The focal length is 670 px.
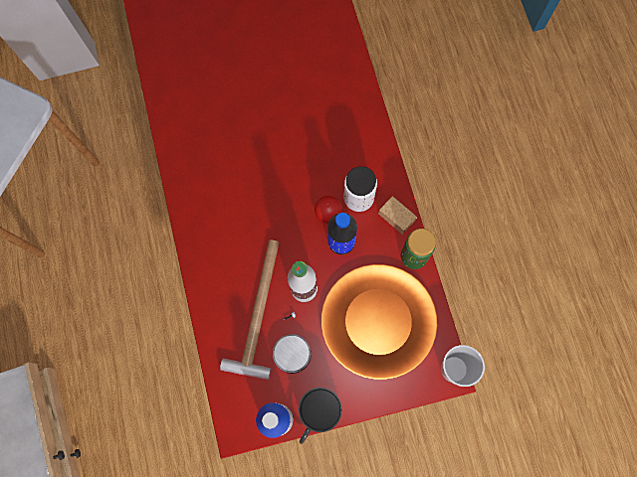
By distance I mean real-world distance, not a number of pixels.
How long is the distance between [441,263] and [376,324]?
2.735 feet

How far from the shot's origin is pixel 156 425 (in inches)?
85.66

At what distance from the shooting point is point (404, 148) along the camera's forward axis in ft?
7.886

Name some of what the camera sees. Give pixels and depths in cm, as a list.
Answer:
- jar [359, 189]: 147.2 cm
- box [397, 215]: 155.1 cm
- hammer [256, 323]: 150.4 cm
- bottle [274, 419]: 128.4 cm

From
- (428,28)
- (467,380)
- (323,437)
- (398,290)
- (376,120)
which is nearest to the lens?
(467,380)

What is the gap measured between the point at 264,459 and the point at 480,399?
723mm

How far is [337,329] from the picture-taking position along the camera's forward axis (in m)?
1.513

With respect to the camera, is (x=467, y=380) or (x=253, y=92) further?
(x=253, y=92)

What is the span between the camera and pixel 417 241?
142.4 cm

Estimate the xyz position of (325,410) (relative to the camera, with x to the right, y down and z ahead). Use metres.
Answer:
(0.017, 0.380, 1.474)

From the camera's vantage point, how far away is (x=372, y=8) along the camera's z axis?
2550 millimetres

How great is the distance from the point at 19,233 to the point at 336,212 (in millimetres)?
1373

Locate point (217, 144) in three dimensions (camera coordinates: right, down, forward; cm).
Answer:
(-24.9, -23.2, 164.3)

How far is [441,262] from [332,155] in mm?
820

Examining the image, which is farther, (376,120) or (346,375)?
(376,120)

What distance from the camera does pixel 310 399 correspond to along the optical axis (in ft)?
4.857

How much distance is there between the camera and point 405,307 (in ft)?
5.015

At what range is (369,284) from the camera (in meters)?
1.540
